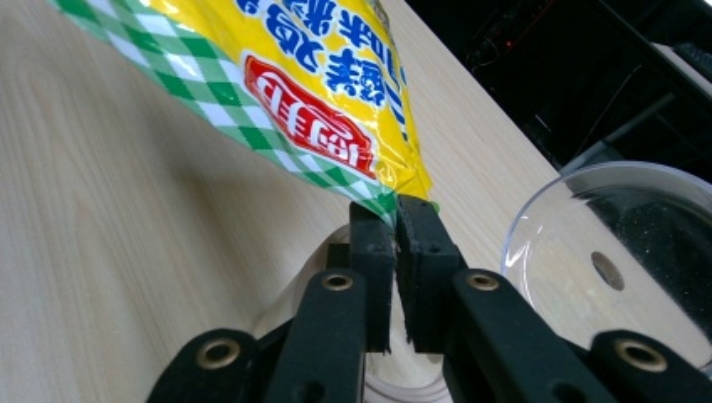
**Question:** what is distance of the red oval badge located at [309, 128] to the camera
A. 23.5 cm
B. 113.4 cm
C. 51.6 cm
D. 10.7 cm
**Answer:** D

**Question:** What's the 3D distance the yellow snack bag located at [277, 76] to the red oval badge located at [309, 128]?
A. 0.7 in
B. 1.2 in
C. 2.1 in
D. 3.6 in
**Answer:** A

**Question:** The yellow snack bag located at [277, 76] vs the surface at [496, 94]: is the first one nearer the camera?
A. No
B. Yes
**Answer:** B

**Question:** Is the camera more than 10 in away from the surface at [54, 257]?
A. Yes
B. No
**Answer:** B

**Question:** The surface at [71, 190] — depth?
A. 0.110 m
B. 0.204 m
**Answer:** B

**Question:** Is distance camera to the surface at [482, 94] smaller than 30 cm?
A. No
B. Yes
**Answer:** A

